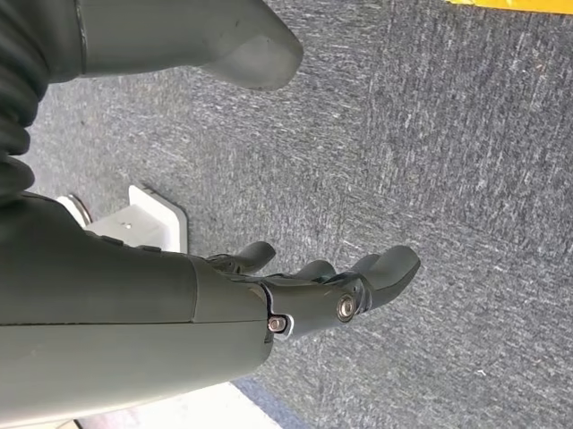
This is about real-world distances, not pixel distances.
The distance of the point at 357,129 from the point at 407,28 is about 17.0 cm.
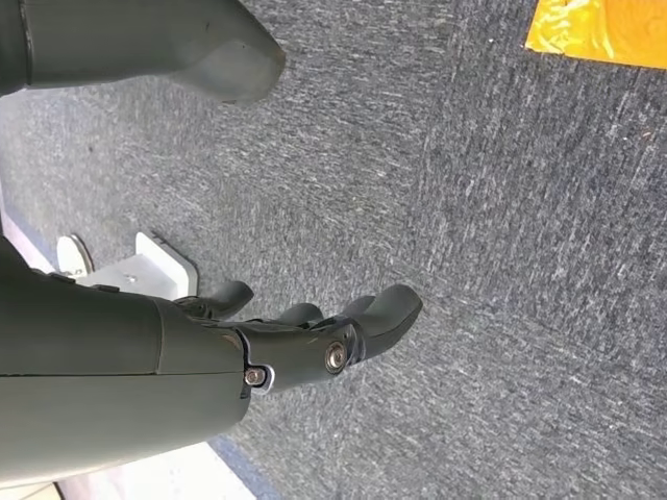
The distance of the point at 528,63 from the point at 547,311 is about 28.5 cm.
